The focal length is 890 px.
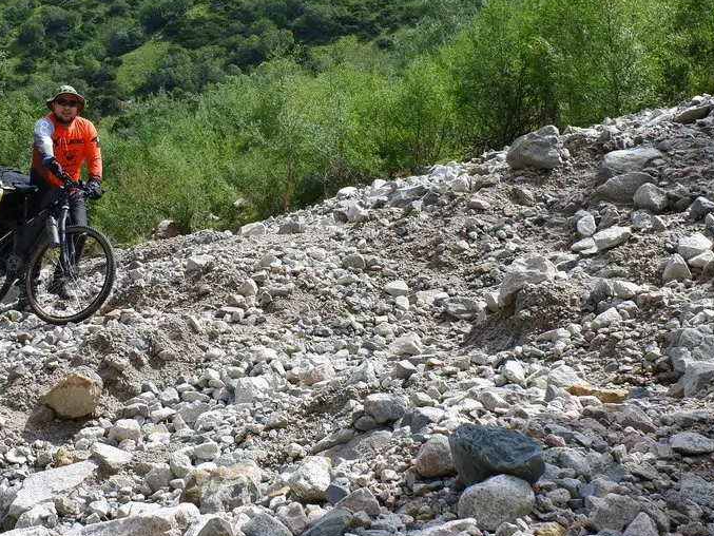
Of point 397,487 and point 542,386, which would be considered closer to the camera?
point 397,487

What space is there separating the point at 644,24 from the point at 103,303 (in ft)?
58.8

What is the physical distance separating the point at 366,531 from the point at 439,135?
2604cm

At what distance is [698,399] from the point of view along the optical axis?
5.40 m

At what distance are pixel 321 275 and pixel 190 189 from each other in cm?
2269

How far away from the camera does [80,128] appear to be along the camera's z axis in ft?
30.9

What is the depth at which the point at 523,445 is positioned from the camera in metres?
4.44

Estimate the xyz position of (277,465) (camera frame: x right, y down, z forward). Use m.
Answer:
(-0.50, 1.19, 5.50)

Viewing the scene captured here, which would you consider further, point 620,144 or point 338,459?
point 620,144

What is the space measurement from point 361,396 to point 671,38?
20266 millimetres

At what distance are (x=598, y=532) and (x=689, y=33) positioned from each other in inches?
982

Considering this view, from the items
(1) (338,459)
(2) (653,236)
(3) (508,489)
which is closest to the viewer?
(3) (508,489)

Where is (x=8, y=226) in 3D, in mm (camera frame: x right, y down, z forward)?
(-3819, -447, 9367)

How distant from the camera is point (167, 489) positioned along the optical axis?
17.5ft

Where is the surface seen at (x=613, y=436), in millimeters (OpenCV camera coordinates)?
(1256, 832, 4844)

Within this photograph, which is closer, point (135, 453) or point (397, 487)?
point (397, 487)

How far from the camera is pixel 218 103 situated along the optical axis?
148ft

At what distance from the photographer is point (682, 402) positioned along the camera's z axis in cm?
541

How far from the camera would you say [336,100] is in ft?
101

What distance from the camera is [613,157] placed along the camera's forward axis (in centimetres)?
1041

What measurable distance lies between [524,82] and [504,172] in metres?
15.8

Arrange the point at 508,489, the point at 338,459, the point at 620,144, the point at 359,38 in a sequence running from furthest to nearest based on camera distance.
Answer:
the point at 359,38
the point at 620,144
the point at 338,459
the point at 508,489

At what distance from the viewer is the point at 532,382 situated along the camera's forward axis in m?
6.01
